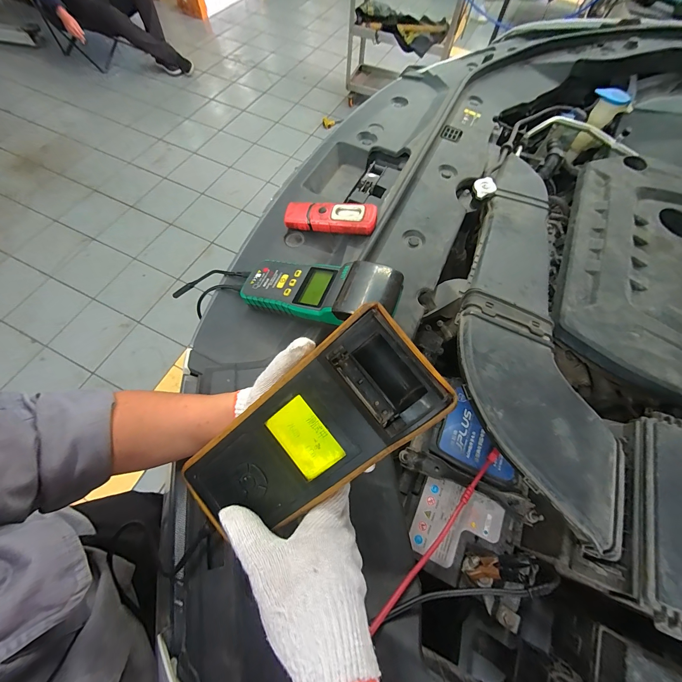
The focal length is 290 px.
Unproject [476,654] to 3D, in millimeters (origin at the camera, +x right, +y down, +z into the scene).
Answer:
(215, 497, 466)

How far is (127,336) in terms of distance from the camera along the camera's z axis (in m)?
1.536

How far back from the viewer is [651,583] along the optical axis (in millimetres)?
319

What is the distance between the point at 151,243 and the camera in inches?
71.46

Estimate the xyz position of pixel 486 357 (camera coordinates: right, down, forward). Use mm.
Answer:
(195, 22, 393)

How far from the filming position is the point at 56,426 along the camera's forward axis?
0.287m

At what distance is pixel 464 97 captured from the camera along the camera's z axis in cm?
73.4

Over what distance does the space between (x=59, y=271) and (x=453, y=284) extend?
2.227 m

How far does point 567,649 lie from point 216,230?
2.164m

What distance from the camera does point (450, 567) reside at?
0.378 m

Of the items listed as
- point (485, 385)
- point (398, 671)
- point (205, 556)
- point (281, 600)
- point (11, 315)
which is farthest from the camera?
point (11, 315)

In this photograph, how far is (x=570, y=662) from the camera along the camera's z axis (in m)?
0.361

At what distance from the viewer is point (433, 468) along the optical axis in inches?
16.69

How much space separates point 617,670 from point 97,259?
7.897 feet

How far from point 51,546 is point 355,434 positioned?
0.251 m

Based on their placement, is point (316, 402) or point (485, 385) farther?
point (485, 385)

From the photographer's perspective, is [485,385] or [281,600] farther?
[485,385]

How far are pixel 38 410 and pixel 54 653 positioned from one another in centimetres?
20.3

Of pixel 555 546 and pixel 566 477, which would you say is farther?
pixel 555 546

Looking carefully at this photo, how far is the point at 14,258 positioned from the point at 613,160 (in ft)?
9.367

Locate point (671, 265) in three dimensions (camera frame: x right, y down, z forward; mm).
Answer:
(641, -147, 568)

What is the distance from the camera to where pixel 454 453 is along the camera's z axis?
0.436 meters

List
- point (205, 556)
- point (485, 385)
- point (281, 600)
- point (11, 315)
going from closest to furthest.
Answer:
1. point (281, 600)
2. point (205, 556)
3. point (485, 385)
4. point (11, 315)
